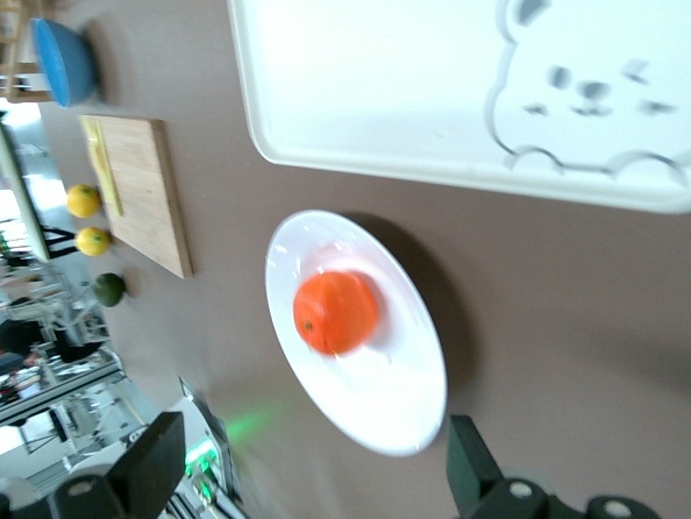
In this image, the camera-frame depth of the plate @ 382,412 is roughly 0.410 meters.
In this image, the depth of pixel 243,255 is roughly 0.556 meters.
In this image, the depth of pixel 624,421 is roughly 0.258 meters.
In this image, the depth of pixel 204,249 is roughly 0.641 meters.
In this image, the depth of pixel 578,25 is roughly 0.215 meters.
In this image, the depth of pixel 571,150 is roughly 0.234 meters.
